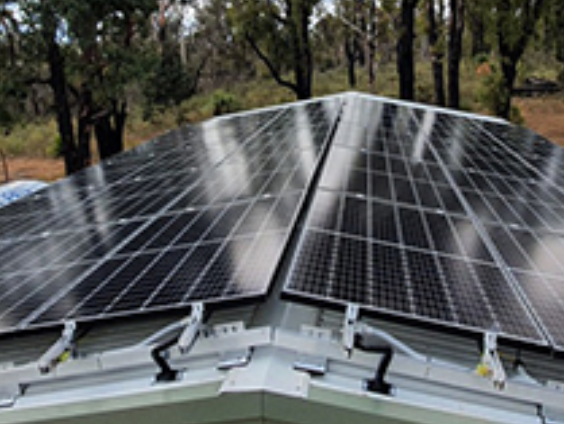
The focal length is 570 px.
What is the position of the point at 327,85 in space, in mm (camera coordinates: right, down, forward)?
(2880, -7733, 33432)

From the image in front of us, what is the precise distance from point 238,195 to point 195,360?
209 centimetres

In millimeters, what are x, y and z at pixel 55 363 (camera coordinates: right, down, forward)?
(-866, 559, 2440)

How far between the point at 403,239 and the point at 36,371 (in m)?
1.91

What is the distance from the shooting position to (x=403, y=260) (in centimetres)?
298

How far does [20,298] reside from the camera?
3070 millimetres

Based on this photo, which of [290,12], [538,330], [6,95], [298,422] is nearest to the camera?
[298,422]

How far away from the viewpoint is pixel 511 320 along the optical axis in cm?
247

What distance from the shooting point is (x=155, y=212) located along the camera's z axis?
4.41 m

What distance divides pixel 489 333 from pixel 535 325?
333 millimetres

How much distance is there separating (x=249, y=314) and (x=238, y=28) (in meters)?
22.2

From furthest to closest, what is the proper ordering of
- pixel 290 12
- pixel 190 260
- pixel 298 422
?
pixel 290 12 → pixel 190 260 → pixel 298 422

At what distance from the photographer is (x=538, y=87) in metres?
26.8

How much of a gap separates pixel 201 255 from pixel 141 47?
13256mm

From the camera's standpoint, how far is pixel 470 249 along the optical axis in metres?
3.35

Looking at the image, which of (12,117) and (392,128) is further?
(12,117)

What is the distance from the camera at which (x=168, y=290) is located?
2.67m

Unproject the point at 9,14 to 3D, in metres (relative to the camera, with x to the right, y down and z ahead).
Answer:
(-6.29, -4.67, 13.30)

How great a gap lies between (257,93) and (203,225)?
1042 inches

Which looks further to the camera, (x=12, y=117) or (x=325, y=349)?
(x=12, y=117)

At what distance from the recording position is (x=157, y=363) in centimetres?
223

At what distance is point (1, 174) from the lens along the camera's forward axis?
19.2 meters

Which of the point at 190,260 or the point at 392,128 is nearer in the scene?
the point at 190,260
